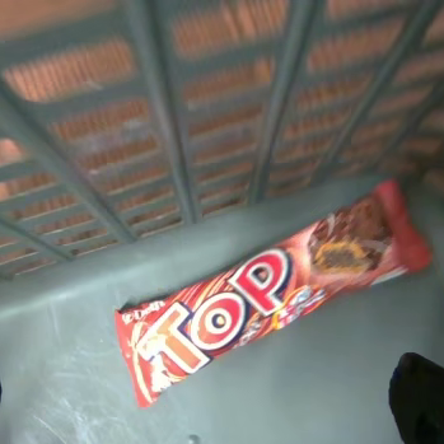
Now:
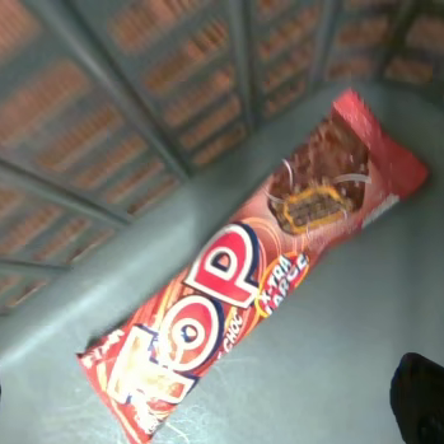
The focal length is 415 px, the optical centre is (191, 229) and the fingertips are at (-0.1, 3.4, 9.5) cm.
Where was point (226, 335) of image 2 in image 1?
[245, 332]
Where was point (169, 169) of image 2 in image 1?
[249, 191]
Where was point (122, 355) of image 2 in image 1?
[159, 322]
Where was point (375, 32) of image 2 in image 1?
[430, 147]
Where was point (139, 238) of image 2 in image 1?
[193, 236]
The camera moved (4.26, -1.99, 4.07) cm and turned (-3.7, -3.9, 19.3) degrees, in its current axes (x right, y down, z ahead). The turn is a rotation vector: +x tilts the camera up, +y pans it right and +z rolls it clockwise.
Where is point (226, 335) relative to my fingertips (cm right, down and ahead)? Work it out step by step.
Same point in image 1: (245, 332)
Lens distortion: small
Without the rotation = (245, 332) rotated by (3.7, 3.9, -19.3) degrees = (299, 277)
Parallax in x = 299 − 226 = 73 px
Pixels from centre = 299 − 191 = 108 px
Depth = (focal length × move right − pixels from centre × move ahead) ÷ parallax = (415 × 4.26 − 108 × 4.07) ÷ 73 = (1767.9 − 439.56) ÷ 73 = 1328.34 ÷ 73 = 18.2 cm
Right of the camera = (x − centre x) × depth ÷ focal length = (226 − 191) × 18.2 ÷ 415 = 1.5 cm
Down from the camera = (y − centre y) × depth ÷ focal length = (335 − 229) × 18.2 ÷ 415 = 4.6 cm
From the fingertips = (right, down, depth) − fingertips = (1.5, 4.6, 18.2) − (-0.1, 3.4, 9.5) = (1.6, 1.2, 8.7) cm
Would the fingertips close on that exact spot? no
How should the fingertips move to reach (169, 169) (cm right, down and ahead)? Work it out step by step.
Same point in image 1: (249, 191)
Lens distortion: small
Without the rotation = (249, 191) rotated by (3.7, 3.9, -19.3) degrees = (258, 141)
Parallax in x = 258 − 169 = 89 px
Pixels from centre = 258 − 191 = 67 px
Depth = (focal length × move right − pixels from centre × move ahead) ÷ parallax = (415 × 4.26 − 67 × 4.07) ÷ 89 = (1767.9 − 272.69) ÷ 89 = 1495.21 ÷ 89 = 16.8 cm
Right of the camera = (x − centre x) × depth ÷ focal length = (169 − 191) × 16.8 ÷ 415 = -0.9 cm
Down from the camera = (y − centre y) × depth ÷ focal length = (169 − 229) × 16.8 ÷ 415 = -2.4 cm
From the fingertips = (right, down, depth) − fingertips = (-0.9, -2.4, 16.8) − (-0.1, 3.4, 9.5) = (-0.8, -5.8, 7.3) cm
Would the fingertips close on that exact spot? no
